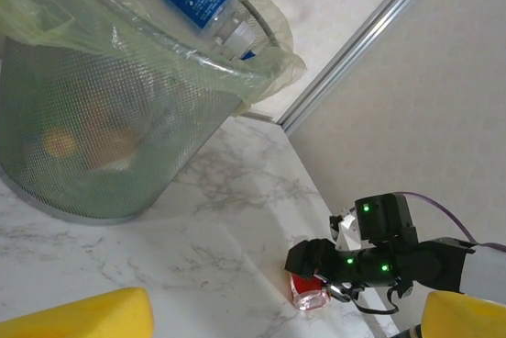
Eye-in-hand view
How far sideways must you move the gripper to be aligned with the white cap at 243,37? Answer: left by 4.7 cm
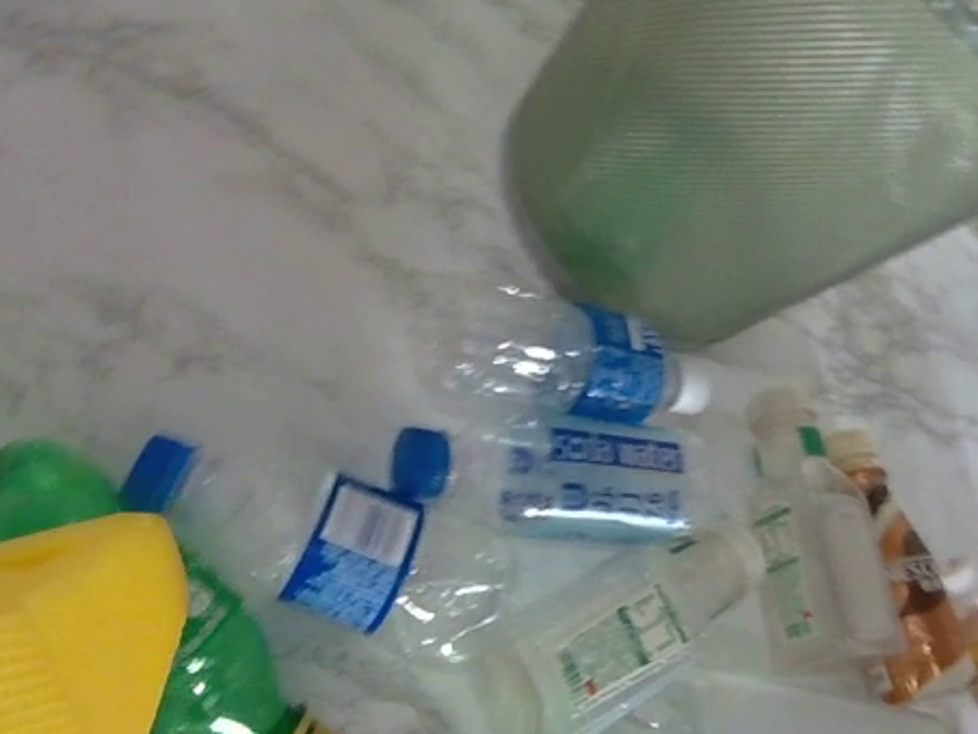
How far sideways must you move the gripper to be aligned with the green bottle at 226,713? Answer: left by 12.8 cm
